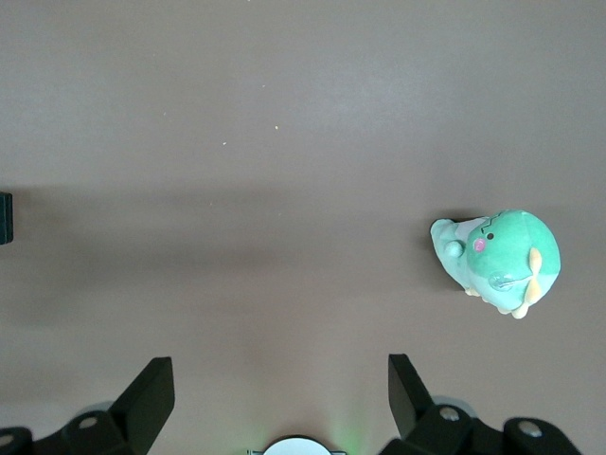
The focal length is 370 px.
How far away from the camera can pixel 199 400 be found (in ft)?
2.194

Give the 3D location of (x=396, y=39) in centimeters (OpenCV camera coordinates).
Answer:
(12.9, -27.0, 51.8)

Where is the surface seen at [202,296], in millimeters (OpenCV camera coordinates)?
(-174, 113, 618)

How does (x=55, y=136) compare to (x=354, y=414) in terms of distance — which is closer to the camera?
(x=55, y=136)

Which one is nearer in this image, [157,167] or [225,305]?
[157,167]

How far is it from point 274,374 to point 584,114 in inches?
25.55

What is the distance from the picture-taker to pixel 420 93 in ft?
1.759

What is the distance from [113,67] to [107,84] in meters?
0.026

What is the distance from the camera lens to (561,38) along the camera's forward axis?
0.515 meters

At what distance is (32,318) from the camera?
2.068 feet

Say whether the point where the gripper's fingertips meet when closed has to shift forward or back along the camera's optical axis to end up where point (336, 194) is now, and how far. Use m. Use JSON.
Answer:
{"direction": "forward", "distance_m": 0.411}

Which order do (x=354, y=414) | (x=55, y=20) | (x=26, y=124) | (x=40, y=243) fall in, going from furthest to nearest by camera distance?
(x=354, y=414), (x=40, y=243), (x=26, y=124), (x=55, y=20)

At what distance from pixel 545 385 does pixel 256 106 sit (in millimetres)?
695

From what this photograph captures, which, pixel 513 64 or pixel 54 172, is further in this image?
pixel 54 172

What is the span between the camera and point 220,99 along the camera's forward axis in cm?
54.1

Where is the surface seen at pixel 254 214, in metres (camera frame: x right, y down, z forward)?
(-0.081, -0.023, 0.583)

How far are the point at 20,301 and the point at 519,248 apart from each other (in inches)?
30.31

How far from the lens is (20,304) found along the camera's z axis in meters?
0.625

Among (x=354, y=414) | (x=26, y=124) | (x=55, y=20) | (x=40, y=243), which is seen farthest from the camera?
(x=354, y=414)

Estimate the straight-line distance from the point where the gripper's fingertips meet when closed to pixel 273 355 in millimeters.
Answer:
510

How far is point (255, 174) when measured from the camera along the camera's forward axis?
0.568 m

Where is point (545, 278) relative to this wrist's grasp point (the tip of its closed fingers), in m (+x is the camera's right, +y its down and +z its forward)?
(0.287, -0.003, 0.253)

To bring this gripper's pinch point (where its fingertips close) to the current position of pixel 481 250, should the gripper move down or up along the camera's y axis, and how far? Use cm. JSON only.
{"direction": "up", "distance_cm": 3.3}

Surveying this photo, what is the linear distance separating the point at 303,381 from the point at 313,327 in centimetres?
11.0

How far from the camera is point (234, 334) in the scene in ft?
2.083

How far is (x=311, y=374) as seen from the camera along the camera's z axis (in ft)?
2.143

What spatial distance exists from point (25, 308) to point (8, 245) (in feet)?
0.370
